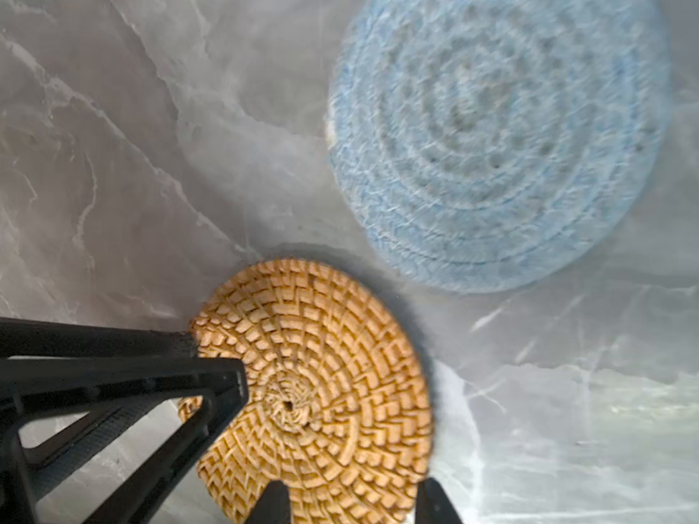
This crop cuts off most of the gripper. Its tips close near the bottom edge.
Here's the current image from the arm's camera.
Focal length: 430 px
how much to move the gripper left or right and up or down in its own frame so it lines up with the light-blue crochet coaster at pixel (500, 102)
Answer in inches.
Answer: Right: 2 in, then up: 3 in.
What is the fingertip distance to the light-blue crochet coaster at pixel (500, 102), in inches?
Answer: Roughly 5 in.
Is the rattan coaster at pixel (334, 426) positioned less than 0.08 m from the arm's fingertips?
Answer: Yes.
